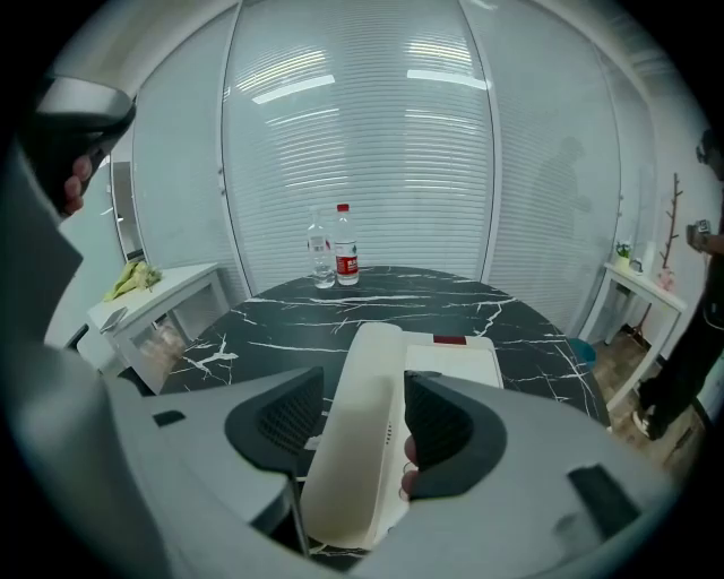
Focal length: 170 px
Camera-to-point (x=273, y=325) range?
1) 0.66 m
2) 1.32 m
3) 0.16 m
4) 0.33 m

4) 0.33 m

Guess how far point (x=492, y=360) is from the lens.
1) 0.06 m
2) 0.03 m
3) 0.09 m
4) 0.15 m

4) 0.15 m

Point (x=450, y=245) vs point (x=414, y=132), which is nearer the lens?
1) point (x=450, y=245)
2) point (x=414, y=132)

2) point (x=414, y=132)

